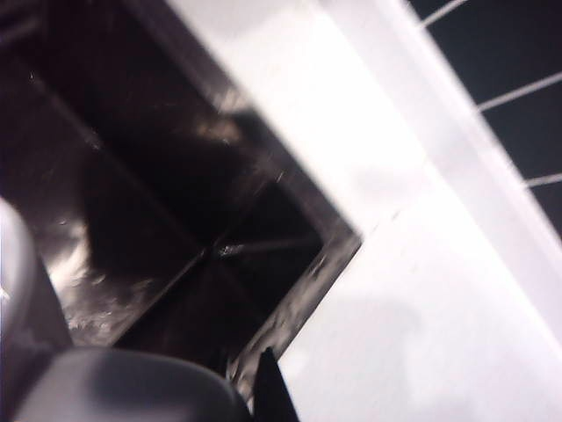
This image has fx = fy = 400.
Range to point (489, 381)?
around 13.8 inches

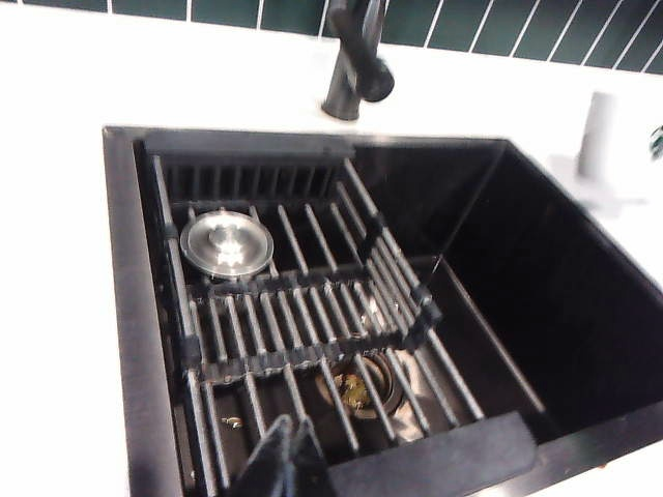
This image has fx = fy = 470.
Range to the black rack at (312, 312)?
around 17.5 inches

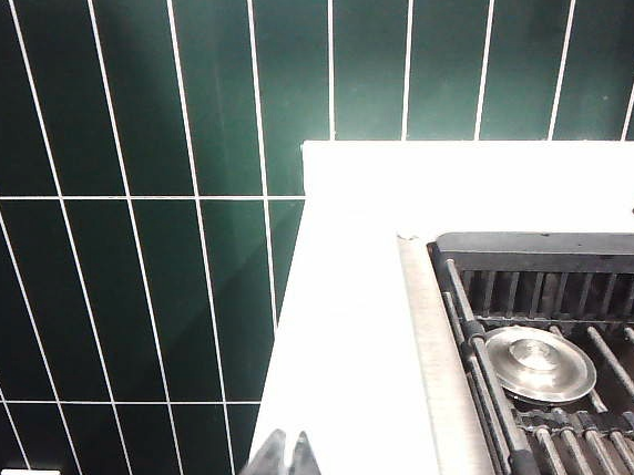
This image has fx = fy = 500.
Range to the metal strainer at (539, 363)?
around 14.4 inches

